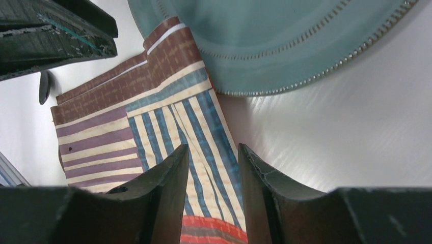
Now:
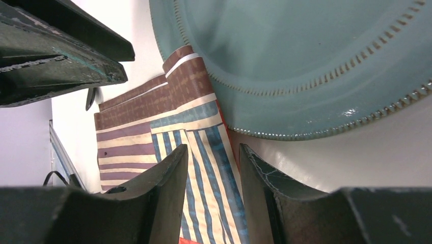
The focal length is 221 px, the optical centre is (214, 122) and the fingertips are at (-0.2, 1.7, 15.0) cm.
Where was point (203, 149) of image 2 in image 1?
[194, 116]
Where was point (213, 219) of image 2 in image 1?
[204, 187]
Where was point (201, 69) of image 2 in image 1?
[190, 38]
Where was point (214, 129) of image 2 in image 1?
[205, 94]
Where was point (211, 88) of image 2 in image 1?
[199, 56]
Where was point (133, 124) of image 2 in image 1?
[104, 111]
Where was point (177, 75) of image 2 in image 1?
[163, 48]
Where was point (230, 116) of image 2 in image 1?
[218, 81]
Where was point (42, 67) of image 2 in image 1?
[23, 38]
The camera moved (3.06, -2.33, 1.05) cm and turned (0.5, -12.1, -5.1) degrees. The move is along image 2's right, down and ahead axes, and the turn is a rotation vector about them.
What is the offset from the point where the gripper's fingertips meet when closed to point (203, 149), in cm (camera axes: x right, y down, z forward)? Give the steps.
Match in image 1: (194, 116)
Lens distortion: small
Corrected for the turn = (194, 116) rotated by (-0.5, 12.1, 5.1) degrees = (241, 118)
Parallax in x = 241 − 203 = 38 px
Pixels from centre = 241 − 214 = 27 px
Depth = (focal length × move right − pixels from centre × move ahead) / parallax = (221 × 3.06 − 27 × 1.05) / 38 = (676.26 − 28.35) / 38 = 647.91 / 38 = 17.1 cm
Right of the camera = (x − centre x) × depth / focal length = (203 − 214) × 17.1 / 221 = -0.9 cm
Down from the camera = (y − centre y) × depth / focal length = (149 − 122) × 17.1 / 221 = 2.1 cm
From the fingertips = (right, down, depth) − fingertips = (-0.9, 2.1, 17.1) − (-0.2, 1.7, 15.0) = (-0.7, 0.4, 2.1) cm
Is that point where the fingertips would close? no
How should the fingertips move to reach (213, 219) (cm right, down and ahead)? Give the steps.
Match in image 1: (204, 187)
Lens distortion: small
Corrected for the turn = (204, 187) rotated by (-0.5, 12.1, 5.1) degrees = (245, 191)
Parallax in x = 245 − 213 = 32 px
Pixels from centre = 245 − 214 = 31 px
Depth = (focal length × move right − pixels from centre × move ahead) / parallax = (221 × 3.06 − 31 × 1.05) / 32 = (676.26 − 32.55) / 32 = 643.71 / 32 = 20.1 cm
Right of the camera = (x − centre x) × depth / focal length = (213 − 214) × 20.1 / 221 = -0.1 cm
Down from the camera = (y − centre y) × depth / focal length = (219 − 122) × 20.1 / 221 = 8.8 cm
From the fingertips = (right, down, depth) − fingertips = (-0.1, 8.8, 20.1) − (-0.2, 1.7, 15.0) = (0.1, 7.1, 5.1) cm
Is that point where the fingertips would close? no
